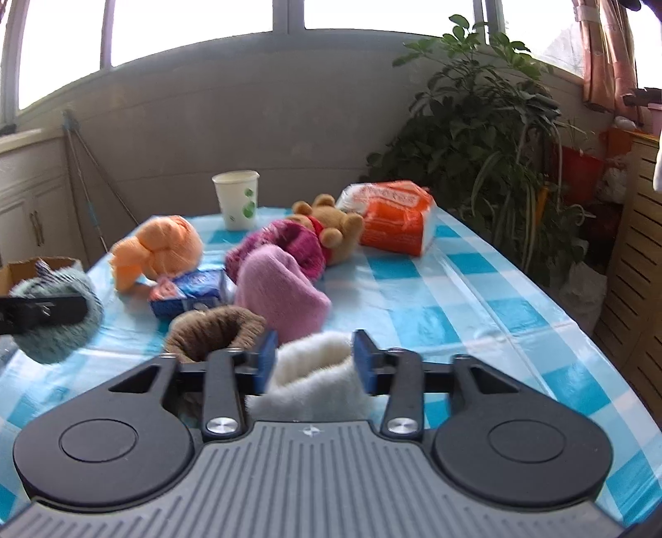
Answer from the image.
depth at the surface at (186,431) ... 52 mm
range to the surface at (506,288) ... 294 mm
the potted plant at (476,124) range from camera ... 640 mm
the wrapped packet at (397,215) camera distance ... 359 mm
depth separation the teddy bear at (331,228) to the cup at (237,199) ... 122 mm
